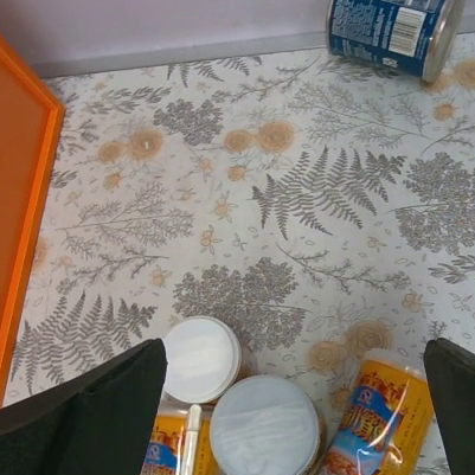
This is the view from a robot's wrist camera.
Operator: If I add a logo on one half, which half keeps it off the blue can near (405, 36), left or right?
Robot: Left
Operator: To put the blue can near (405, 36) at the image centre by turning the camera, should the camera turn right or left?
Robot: Right
